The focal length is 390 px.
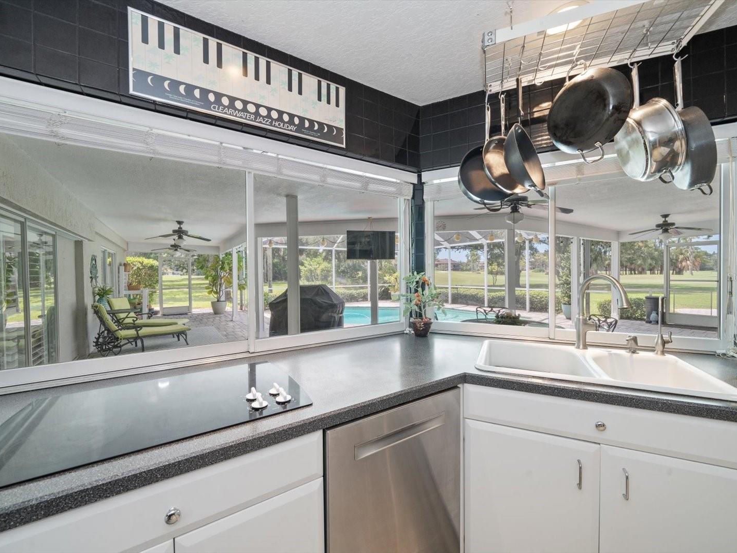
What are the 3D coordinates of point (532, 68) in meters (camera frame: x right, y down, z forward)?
(0.76, -0.96, 1.84)

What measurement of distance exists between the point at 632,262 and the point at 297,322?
1.83m

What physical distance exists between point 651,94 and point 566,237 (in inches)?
31.1

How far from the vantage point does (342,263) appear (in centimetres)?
246

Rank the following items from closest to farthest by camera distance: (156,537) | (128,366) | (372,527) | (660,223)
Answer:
(156,537), (372,527), (128,366), (660,223)

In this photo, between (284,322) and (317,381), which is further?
(284,322)

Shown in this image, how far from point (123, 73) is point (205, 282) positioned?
909mm

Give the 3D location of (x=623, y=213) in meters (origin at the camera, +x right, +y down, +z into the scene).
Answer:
(1.36, -0.34, 2.13)

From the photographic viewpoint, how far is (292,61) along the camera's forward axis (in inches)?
78.6

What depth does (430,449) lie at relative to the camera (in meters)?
1.56

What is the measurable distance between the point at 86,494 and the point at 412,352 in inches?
60.2

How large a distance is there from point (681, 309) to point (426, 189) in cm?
156

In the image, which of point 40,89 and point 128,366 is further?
point 128,366

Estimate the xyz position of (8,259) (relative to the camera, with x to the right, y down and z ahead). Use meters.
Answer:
(-1.26, -0.06, 1.36)

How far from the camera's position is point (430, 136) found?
264 centimetres

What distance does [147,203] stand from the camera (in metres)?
1.71

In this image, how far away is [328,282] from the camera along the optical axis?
7.84 ft

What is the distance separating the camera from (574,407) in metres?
1.47

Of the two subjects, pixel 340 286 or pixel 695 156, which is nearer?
pixel 695 156

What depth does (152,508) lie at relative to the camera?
3.03ft

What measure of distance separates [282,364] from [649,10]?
1983 millimetres

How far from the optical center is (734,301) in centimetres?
188

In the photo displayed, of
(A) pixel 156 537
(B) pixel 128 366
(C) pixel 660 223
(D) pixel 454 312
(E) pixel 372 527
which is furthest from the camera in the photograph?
(D) pixel 454 312
